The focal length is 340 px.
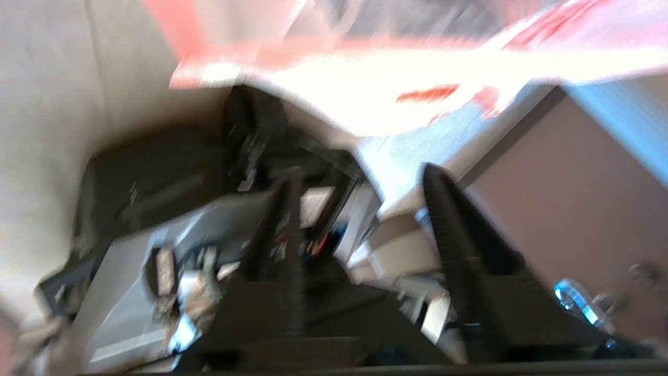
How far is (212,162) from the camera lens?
0.431 metres

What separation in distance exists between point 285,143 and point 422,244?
876 millimetres

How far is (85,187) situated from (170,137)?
138 mm

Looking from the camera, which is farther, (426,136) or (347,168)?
(426,136)

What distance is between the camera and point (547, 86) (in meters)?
1.046

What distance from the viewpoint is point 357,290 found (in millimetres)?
435

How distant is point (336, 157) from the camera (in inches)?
18.24

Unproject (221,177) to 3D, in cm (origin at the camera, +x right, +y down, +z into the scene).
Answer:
(-13.8, -1.8, 41.4)

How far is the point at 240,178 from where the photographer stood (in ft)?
1.359

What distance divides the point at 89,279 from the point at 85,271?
1.1 cm

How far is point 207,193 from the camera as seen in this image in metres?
0.397

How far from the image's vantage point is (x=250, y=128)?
0.426 meters

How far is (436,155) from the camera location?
1072mm

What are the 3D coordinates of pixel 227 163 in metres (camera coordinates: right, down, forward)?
(-0.135, -0.036, 0.429)

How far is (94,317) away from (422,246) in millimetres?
972

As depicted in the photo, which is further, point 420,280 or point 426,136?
point 426,136

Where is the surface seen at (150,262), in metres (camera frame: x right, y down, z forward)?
(-0.215, 0.082, 0.395)

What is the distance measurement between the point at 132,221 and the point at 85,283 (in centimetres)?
12.9

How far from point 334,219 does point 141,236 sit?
252 mm

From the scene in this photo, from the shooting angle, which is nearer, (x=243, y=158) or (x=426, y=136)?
(x=243, y=158)

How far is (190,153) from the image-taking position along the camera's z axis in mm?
449
